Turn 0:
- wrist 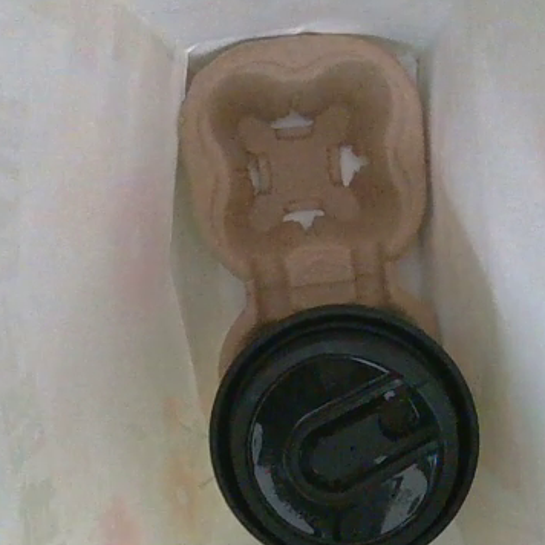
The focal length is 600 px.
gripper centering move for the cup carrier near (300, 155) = 1 centimeter to the right / 1 centimeter up
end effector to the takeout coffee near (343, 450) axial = 8 centimeters
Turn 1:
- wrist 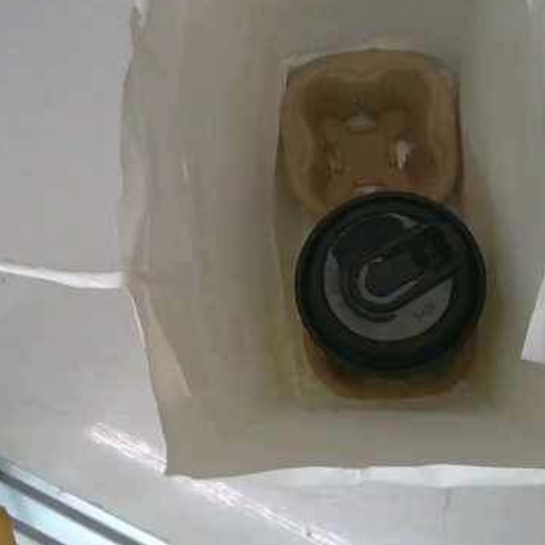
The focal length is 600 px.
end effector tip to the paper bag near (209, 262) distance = 17 centimeters
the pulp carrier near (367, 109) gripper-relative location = 6 centimeters to the right / 2 centimeters up / 35 centimeters forward
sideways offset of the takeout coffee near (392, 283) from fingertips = 5 centimeters to the right
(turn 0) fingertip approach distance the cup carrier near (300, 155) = 24 centimeters
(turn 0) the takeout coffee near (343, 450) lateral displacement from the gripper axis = 2 centimeters to the right
